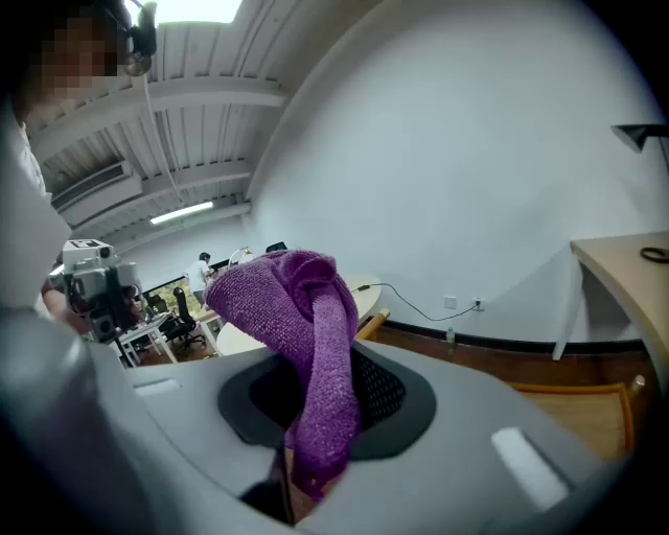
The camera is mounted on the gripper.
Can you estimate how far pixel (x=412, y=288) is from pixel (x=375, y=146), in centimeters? About 106.6cm.
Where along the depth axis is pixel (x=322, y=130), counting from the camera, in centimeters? About 121.5cm.
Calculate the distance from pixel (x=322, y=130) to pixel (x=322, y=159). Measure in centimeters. About 27.9cm.
